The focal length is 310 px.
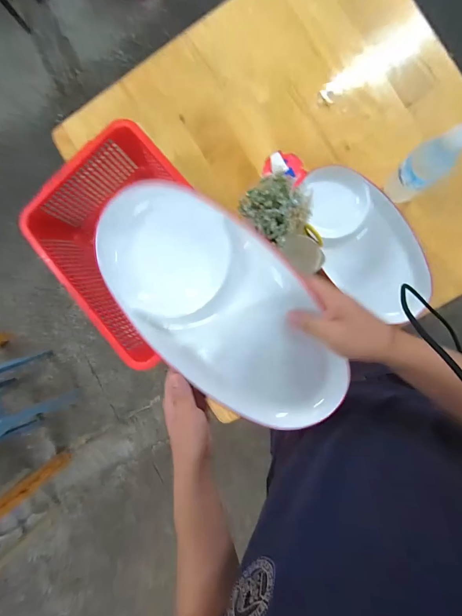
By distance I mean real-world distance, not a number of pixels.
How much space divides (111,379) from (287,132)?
1303 millimetres

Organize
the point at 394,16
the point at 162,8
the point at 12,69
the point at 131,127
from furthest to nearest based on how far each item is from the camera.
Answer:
the point at 12,69 → the point at 162,8 → the point at 394,16 → the point at 131,127

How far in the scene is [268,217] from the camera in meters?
0.44

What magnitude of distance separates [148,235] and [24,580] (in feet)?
6.82

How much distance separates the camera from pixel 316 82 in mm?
636

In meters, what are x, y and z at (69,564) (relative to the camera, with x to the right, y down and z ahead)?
(-0.810, 1.285, 1.569)

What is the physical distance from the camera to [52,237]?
62.0cm

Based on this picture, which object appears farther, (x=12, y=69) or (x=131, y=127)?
(x=12, y=69)

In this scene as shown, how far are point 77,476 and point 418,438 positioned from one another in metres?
1.61

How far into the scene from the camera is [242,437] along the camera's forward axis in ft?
4.42

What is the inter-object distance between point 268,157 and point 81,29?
1.44 metres

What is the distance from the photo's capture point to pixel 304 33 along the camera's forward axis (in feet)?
2.06

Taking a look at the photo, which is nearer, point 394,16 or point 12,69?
point 394,16

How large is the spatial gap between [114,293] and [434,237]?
24.88 inches

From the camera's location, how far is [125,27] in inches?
55.58

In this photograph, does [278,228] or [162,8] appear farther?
[162,8]

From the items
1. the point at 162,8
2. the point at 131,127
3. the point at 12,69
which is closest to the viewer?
the point at 131,127

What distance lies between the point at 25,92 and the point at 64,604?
2.63 meters

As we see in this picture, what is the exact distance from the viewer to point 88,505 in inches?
59.01

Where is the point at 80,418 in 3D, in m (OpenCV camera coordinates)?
(-0.698, 0.511, 1.446)

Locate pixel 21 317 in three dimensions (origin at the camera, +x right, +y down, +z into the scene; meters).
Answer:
(-1.031, 0.045, 1.537)

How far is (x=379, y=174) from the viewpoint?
634 millimetres

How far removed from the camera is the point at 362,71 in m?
0.63
